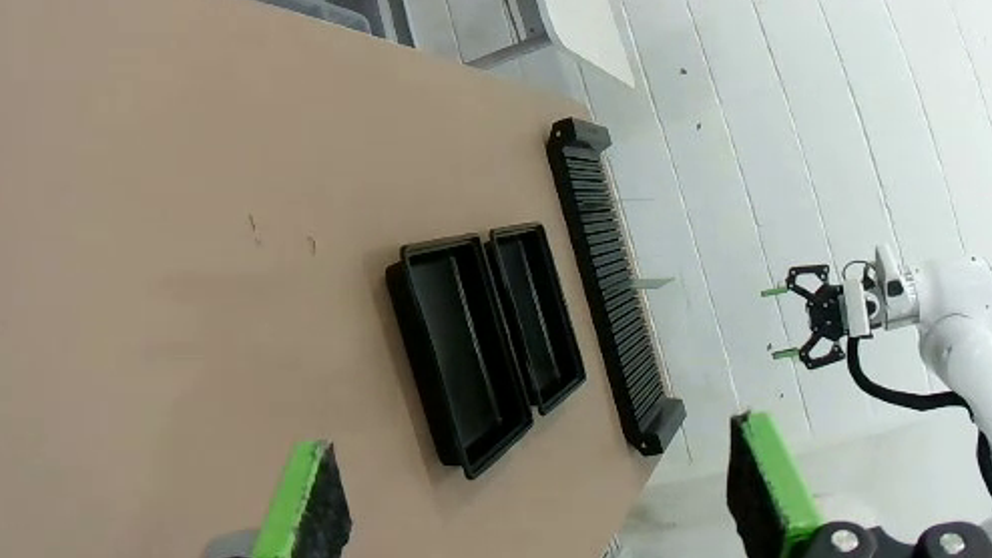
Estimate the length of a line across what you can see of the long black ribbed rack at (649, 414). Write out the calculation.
True size ≈ 48.0 cm
Edge pixels: (570, 118), (662, 451)
Size in the image = √((662 − 570)² + (451 − 118)²) = 345 px
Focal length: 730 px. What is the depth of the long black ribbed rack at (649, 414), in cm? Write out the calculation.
Depth = focal length × true size ÷ size in the image = 730 × 48.0 ÷ 345 = 101.6 cm
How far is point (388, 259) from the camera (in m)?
0.572
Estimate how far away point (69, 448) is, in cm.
27.2
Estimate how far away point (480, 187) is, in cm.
76.8
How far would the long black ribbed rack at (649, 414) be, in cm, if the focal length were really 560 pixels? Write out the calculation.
Depth = focal length × true size ÷ size in the image = 560 × 48.0 ÷ 345 = 77.9 cm
